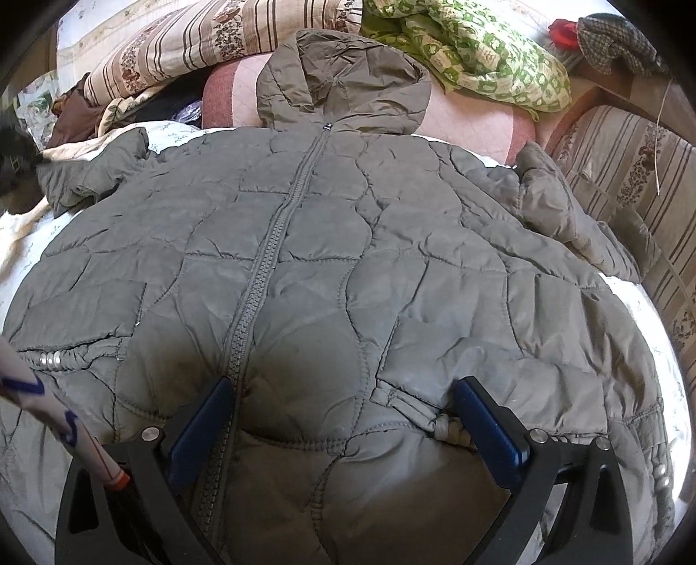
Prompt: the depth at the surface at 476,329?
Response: Approximately 11.3 cm.

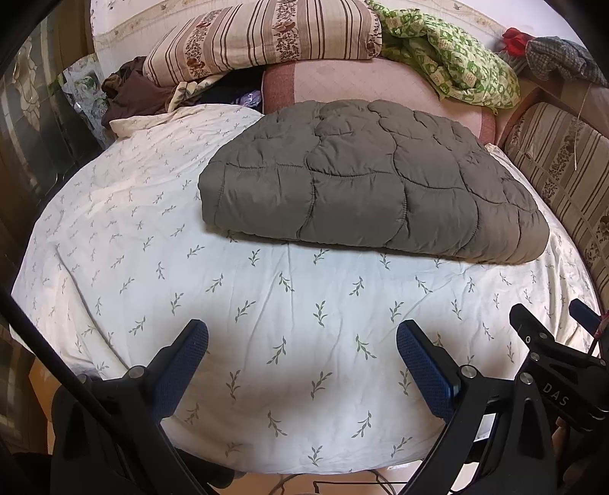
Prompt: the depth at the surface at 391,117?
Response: Approximately 31.8 cm.

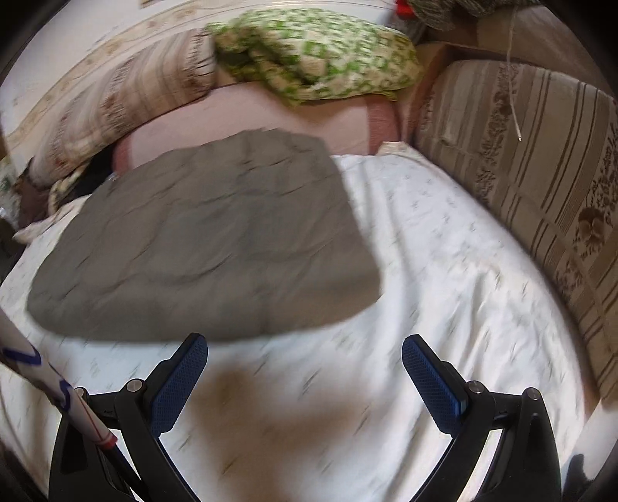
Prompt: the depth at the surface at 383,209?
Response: Approximately 34.9 cm.

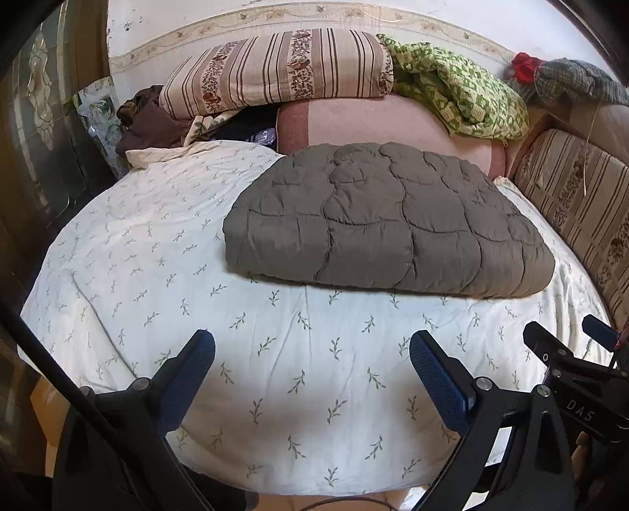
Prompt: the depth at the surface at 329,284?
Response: Approximately 32.1 cm.

